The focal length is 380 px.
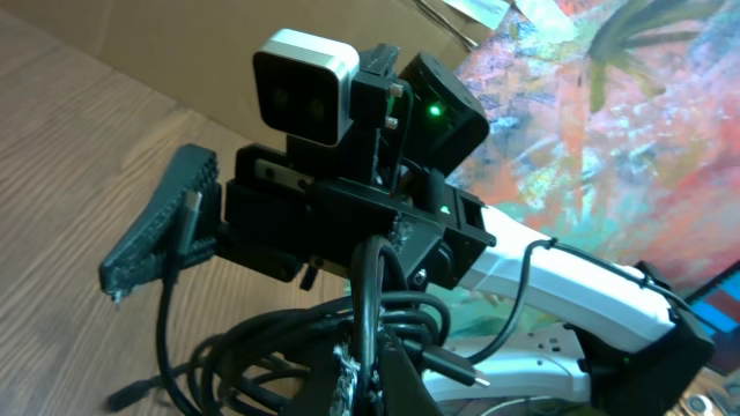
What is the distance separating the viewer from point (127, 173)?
1.926 feet

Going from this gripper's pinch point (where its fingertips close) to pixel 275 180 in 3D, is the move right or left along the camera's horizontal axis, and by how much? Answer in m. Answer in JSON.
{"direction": "left", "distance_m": 0.052}

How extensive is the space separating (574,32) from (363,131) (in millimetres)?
758

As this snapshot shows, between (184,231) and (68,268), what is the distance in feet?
1.280

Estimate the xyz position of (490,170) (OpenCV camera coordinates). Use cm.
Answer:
(30.0, -9.5, 94.0)

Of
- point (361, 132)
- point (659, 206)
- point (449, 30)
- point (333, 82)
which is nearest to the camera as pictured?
point (333, 82)

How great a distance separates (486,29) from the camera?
71.7 centimetres

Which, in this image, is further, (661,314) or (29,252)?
(29,252)

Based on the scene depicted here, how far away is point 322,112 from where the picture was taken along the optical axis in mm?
167

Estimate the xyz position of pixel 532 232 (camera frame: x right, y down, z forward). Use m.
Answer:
(0.133, 0.020, 0.309)

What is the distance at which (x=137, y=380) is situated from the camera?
1.351 feet

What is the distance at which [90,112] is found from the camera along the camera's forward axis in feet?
2.049

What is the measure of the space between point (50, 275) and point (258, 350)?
45.2 centimetres

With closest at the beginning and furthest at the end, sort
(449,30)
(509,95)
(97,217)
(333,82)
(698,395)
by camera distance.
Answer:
(333,82), (97,217), (449,30), (509,95), (698,395)

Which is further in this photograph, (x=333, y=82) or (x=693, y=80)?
(x=693, y=80)

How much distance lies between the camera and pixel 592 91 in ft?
2.705

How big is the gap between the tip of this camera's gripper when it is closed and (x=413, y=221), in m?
0.087

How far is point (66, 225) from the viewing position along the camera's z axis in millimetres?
478

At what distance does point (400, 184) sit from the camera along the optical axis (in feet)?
0.896

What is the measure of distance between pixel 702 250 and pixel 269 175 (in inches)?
57.50

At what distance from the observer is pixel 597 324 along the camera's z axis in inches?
12.53

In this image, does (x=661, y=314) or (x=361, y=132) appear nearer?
(x=361, y=132)

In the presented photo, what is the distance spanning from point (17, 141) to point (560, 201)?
111.9 cm

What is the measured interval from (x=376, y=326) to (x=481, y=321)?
134.8cm

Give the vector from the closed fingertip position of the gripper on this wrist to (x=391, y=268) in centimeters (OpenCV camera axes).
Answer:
(0.9, -1.0, 5.2)

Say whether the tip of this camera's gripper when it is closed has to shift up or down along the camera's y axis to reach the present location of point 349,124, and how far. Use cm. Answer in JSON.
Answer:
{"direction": "up", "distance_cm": 7.4}

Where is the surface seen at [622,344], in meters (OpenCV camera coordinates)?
(0.223, 0.121, 0.329)
